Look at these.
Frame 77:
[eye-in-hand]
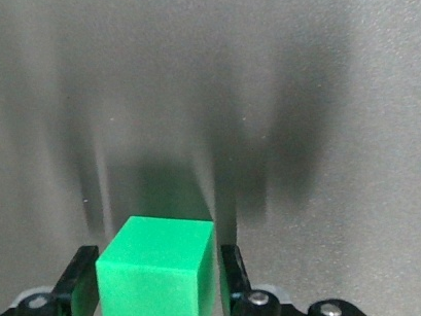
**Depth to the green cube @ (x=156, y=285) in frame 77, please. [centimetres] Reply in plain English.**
13.1 centimeters.

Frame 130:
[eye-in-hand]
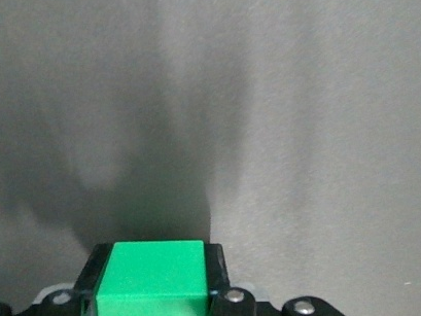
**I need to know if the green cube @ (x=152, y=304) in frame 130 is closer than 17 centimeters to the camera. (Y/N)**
Y.

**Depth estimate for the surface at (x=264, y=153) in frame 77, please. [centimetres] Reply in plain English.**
14.8 centimeters from the camera.

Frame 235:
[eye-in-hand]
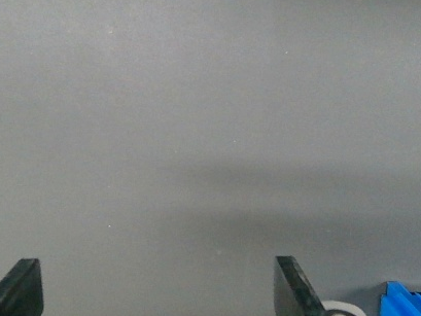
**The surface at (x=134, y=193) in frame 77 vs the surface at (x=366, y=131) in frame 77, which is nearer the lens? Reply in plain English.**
The surface at (x=366, y=131) in frame 77.

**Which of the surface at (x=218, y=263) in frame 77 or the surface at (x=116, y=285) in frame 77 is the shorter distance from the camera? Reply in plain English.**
It looks like the surface at (x=116, y=285) in frame 77 is nearer.

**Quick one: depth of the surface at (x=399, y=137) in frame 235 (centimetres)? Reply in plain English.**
56.0 centimeters.

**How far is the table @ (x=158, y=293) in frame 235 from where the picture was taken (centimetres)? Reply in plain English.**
I'd estimate 58.4 centimeters.

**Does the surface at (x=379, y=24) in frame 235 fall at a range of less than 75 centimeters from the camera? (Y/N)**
Y.

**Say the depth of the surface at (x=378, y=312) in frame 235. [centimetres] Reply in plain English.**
About 60.8 centimeters.

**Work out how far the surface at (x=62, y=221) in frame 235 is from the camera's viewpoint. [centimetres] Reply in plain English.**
Depth: 55.4 centimeters.

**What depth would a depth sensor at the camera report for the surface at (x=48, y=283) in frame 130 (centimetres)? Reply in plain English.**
Its depth is about 16.7 centimeters.

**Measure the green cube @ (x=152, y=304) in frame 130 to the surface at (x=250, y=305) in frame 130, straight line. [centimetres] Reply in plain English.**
The distance is about 3.3 centimeters.

